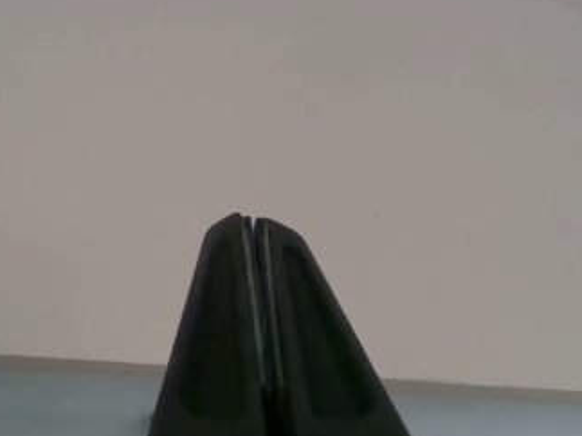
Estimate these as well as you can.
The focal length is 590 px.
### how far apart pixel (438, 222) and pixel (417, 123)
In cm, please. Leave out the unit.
11.3

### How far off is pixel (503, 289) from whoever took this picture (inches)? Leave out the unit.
16.2

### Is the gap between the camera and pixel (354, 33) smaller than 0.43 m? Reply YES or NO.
NO.

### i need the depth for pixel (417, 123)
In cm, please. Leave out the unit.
51.9

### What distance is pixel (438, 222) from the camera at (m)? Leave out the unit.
0.442

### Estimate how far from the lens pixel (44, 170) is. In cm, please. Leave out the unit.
40.4

